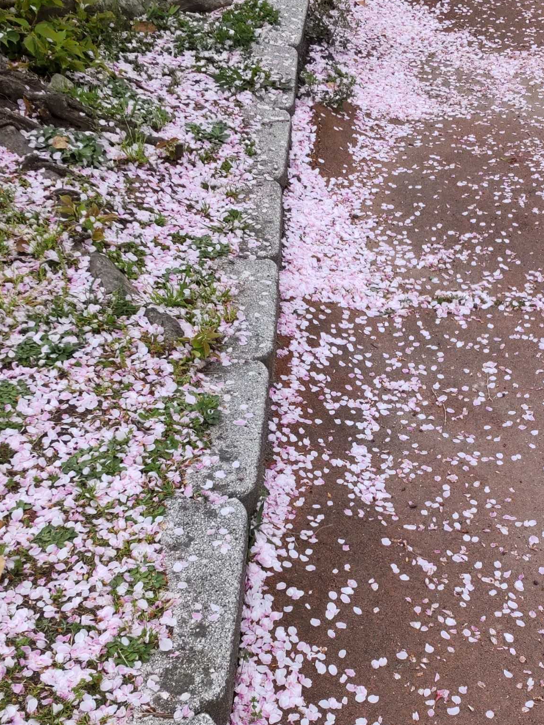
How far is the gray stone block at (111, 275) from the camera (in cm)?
399.4
